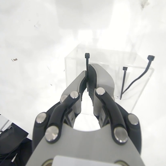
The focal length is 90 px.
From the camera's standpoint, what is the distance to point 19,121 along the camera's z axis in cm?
29.9

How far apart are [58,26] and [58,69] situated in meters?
0.07

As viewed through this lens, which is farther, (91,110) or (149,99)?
(91,110)

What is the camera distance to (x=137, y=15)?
0.300 feet

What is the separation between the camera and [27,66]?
0.17 m

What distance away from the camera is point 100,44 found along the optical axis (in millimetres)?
120

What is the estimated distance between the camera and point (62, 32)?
11.8 cm

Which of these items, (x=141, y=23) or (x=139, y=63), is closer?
(x=141, y=23)

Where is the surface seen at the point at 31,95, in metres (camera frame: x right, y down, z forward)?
(-0.117, 0.027, 0.217)

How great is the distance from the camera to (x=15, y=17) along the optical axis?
0.382 feet

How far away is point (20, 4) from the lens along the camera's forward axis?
0.10m

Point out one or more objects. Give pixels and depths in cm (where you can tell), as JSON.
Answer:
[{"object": "black zip tie", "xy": [87, 66]}, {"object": "bent spare tie", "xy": [145, 71]}, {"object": "clear box", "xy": [70, 65]}, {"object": "white table", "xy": [0, 20], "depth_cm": 12.2}, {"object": "straight spare tie", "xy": [123, 83]}]

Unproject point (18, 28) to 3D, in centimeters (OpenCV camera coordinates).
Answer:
(-9.4, -8.0, 12.5)

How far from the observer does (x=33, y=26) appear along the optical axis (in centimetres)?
11.9

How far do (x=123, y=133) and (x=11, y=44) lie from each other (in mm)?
191

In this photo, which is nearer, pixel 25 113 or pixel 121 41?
pixel 121 41

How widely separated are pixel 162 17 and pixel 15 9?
0.18 metres

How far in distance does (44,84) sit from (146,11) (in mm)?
197
